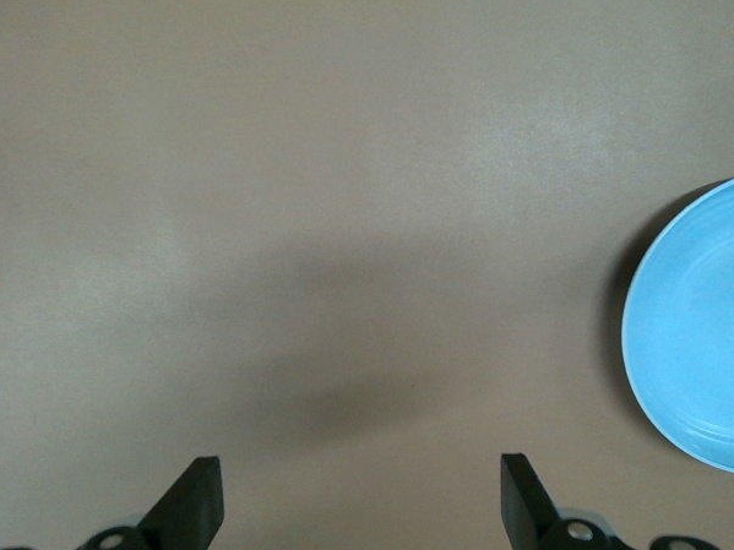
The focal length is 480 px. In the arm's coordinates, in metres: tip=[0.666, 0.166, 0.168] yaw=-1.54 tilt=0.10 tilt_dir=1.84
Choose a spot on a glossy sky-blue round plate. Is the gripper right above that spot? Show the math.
Glossy sky-blue round plate: at (716, 323)
Spot straight below the gripper: (398, 340)
Gap right in the image ≈ 0.211 m
Gap up in the image ≈ 0.014 m
Image right, in the arm's axes = (cos(yaw), sin(yaw)) = (cos(-1.54), sin(-1.54)) = (0.031, -1.000)
Image up, in the arm's axes = (-sin(yaw), cos(yaw)) = (1.000, 0.031)
Move = gap right × image right + gap up × image up = 0.211 × (0.031, -1.000) + 0.014 × (1.000, 0.031) = (0.021, -0.211) m
Target = tip + move = (0.666, 0.166) + (0.021, -0.211) = (0.687, -0.045) m
Distance to move = √(0.021² + (-0.211)²) = 0.212 m
Lined up (within 0.02 m)? 0.212 ≥ 0.02, so no
